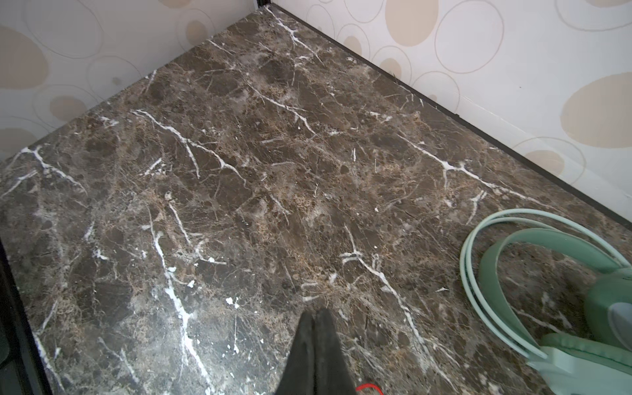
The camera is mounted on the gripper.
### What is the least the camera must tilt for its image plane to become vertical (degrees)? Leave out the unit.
66

